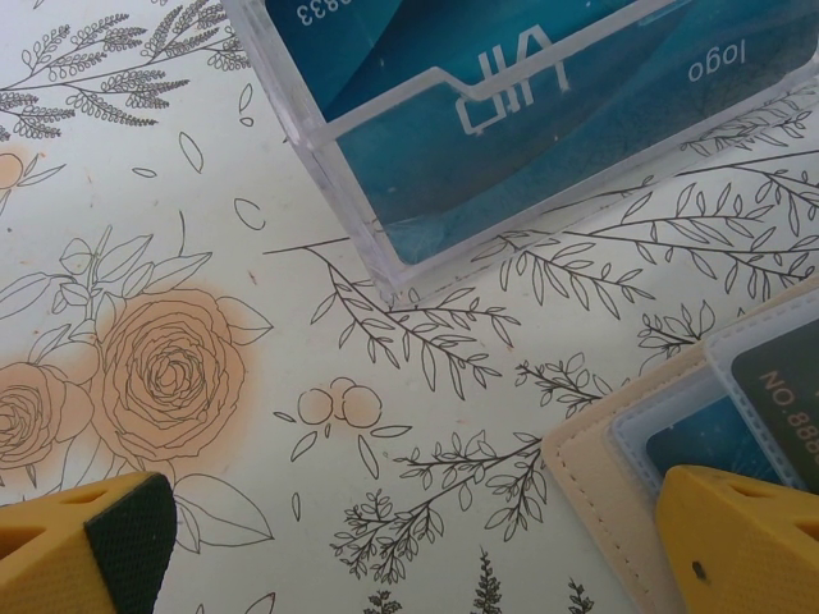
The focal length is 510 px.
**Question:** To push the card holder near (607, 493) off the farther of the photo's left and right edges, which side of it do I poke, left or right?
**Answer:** right

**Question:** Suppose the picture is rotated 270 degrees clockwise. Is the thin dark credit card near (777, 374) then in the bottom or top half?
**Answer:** top

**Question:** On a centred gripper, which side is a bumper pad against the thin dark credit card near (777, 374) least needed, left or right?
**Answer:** left

